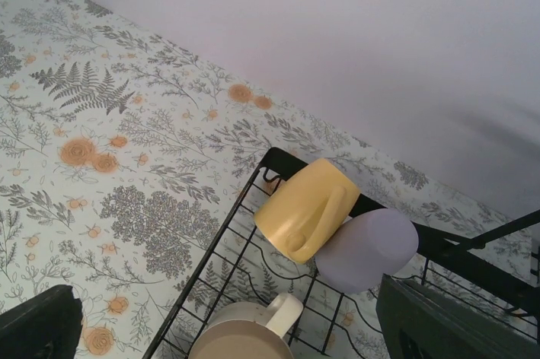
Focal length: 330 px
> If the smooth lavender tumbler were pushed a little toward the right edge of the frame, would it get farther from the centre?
Yes
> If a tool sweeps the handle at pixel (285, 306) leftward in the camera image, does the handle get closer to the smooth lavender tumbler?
No
